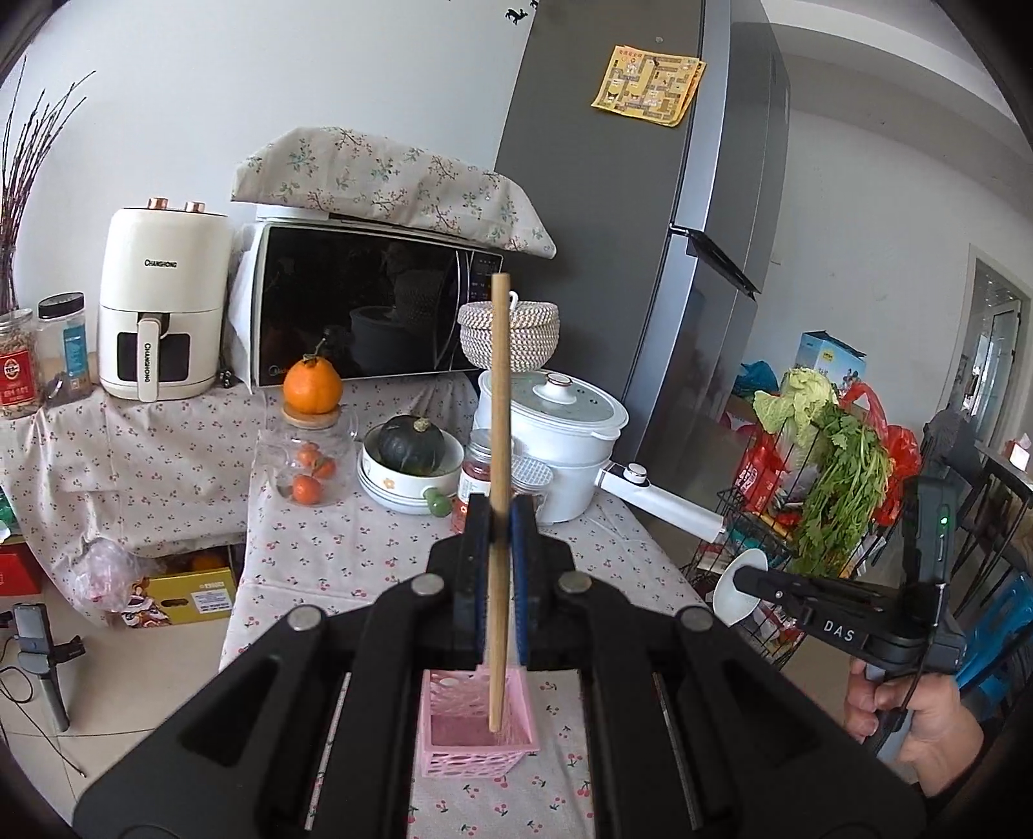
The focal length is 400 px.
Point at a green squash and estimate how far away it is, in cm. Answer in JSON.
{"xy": [410, 444], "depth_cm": 53.5}
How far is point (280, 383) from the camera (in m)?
0.538
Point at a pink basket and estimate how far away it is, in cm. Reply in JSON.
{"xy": [457, 744], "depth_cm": 24.8}
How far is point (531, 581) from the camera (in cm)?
8.2
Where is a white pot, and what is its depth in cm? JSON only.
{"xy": [568, 423], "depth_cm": 50.6}
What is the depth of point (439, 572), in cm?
8.9
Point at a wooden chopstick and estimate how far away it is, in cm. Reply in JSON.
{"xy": [503, 517], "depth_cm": 11.7}
